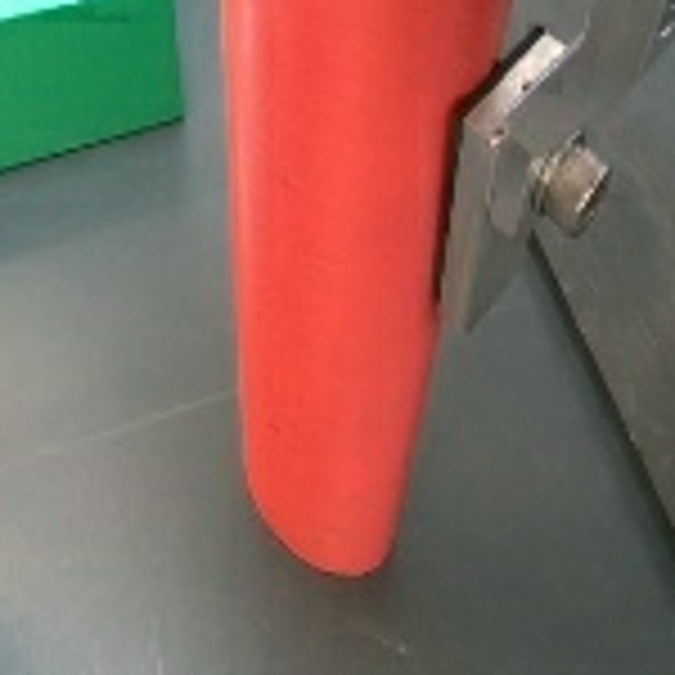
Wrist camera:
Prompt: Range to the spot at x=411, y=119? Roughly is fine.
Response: 0.12 m

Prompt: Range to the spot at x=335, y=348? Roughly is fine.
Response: 0.15 m

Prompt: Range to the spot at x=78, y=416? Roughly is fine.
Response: 0.23 m

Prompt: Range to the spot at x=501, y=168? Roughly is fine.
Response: 0.12 m

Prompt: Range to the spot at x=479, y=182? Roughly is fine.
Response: 0.12 m

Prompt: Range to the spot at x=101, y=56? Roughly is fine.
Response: 0.26 m

